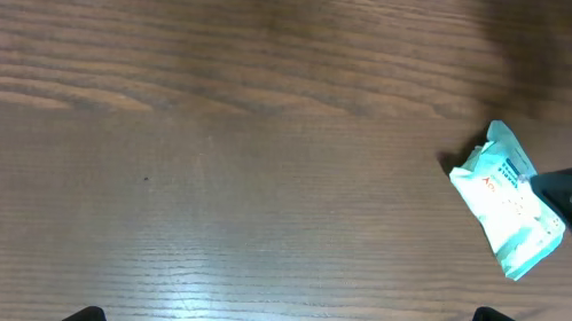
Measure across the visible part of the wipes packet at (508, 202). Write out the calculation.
True span ≈ 12.2 cm
Opposite edges: (476, 147), (541, 258)
Apparent span = sqrt((541 - 476)^2 + (258 - 147)^2) = 129 px
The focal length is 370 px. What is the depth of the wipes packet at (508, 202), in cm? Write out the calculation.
Depth = focal length * true span / apparent span = 370 * 12.2 / 129 = 35.0 cm
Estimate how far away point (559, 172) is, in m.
0.247
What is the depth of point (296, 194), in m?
0.319
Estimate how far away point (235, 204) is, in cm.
31.2
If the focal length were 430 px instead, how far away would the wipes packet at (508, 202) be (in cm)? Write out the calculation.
Depth = focal length * true span / apparent span = 430 * 12.2 / 129 = 40.7 cm
